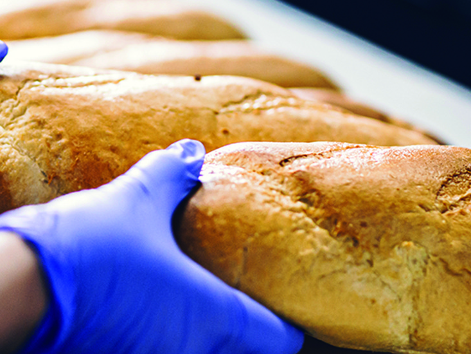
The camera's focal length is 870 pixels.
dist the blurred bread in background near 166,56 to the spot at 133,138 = 226 mm
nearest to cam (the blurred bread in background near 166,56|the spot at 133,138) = the spot at 133,138
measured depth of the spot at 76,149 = 385 mm
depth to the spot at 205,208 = 331 mm
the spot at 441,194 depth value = 342 mm
